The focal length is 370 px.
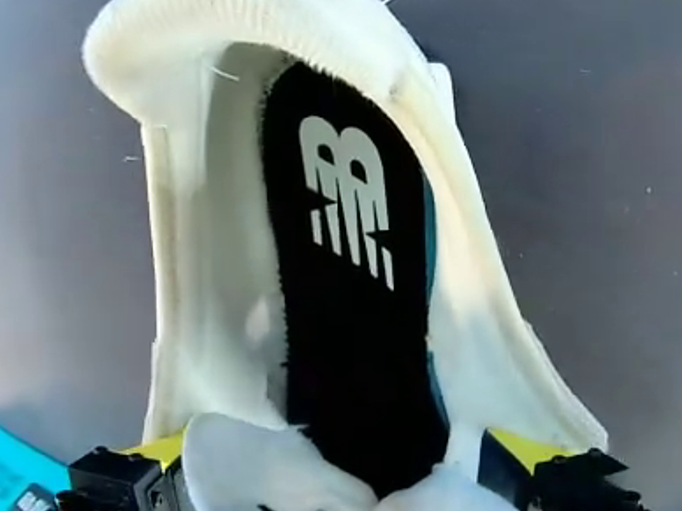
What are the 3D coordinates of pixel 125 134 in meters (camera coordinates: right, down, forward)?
(-0.116, -0.069, 0.170)

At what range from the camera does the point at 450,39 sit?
0.446 ft

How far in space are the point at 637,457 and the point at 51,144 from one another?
0.449m

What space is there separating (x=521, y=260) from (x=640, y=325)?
3.40 inches

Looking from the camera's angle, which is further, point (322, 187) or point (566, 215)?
point (566, 215)

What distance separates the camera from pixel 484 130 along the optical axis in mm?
144

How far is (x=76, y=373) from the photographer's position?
0.744 feet

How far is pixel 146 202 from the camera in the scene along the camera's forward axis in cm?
17.8

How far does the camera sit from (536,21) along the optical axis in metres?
0.126

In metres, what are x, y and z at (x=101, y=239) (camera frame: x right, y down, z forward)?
(-0.143, -0.013, 0.190)

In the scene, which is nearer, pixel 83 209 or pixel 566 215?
pixel 566 215

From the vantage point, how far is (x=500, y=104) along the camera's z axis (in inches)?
5.51

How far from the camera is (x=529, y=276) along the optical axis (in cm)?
15.6

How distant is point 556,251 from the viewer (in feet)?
0.495

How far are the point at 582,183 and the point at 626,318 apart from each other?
77mm

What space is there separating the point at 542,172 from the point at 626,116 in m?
0.057

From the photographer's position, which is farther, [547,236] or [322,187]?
[547,236]

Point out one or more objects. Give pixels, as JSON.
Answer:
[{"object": "shoe", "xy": [211, 218]}]
